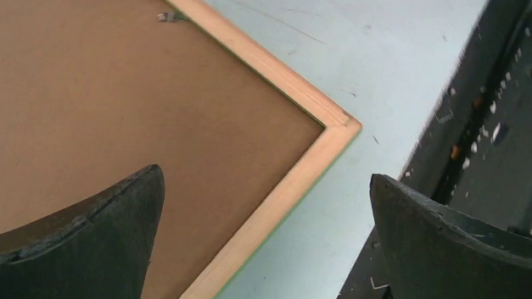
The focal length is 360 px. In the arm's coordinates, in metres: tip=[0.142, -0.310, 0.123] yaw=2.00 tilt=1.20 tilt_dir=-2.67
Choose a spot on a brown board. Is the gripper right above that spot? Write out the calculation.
Brown board: pixel (67, 91)
Where the gripper would land: (279, 206)
Gap right in the picture: about -0.161 m
Gap up in the picture: about 0.091 m
Picture right, in the arm's axes = (cos(yaw), sin(yaw)) = (cos(2.00), sin(2.00)) = (-0.416, 0.909)
Picture up, in the arm's axes = (-sin(yaw), cos(yaw)) = (-0.909, -0.416)
Move = gap right * picture right + gap up * picture up = -0.161 * (-0.416, 0.909) + 0.091 * (-0.909, -0.416) = (-0.016, -0.184) m
New position = tip + move = (0.142, -0.310) + (-0.016, -0.184) = (0.126, -0.494) m
Length of the move = sqrt((-0.016)^2 + (-0.184)^2) = 0.185 m
Lined up (within 0.02 m)? 0.185 >= 0.02, so no
